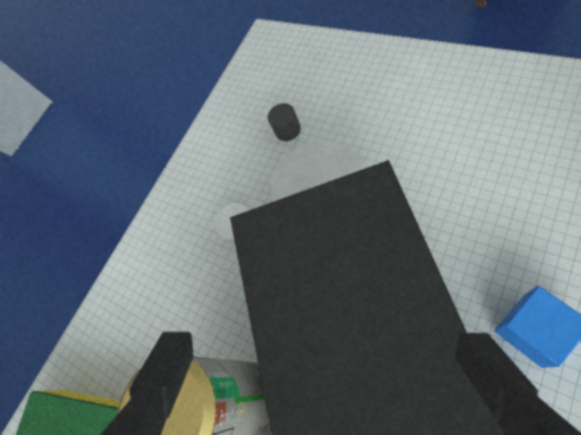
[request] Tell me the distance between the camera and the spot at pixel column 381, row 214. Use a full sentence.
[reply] The estimated depth of the spot at pixel column 381, row 214 from the camera is 238 mm.
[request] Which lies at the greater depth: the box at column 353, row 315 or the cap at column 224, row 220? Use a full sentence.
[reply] Between the box at column 353, row 315 and the cap at column 224, row 220, the greater distance from the camera belongs to the cap.
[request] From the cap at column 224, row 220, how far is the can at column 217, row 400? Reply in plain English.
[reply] Straight-line distance, the cap at column 224, row 220 to the can at column 217, row 400: 197 mm.
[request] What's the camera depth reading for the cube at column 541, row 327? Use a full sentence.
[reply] The cube at column 541, row 327 is at a depth of 232 mm.
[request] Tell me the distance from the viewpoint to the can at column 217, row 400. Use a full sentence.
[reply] Seen from the camera, the can at column 217, row 400 lies at a depth of 177 mm.
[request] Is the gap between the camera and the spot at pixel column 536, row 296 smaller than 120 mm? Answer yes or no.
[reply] No.
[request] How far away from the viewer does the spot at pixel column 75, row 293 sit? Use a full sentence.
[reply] The spot at pixel column 75, row 293 sits 1406 mm from the camera.
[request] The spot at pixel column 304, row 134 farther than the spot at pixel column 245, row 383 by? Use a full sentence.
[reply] Relative to the camera, the spot at pixel column 304, row 134 is deeper than the spot at pixel column 245, row 383 by 164 mm.
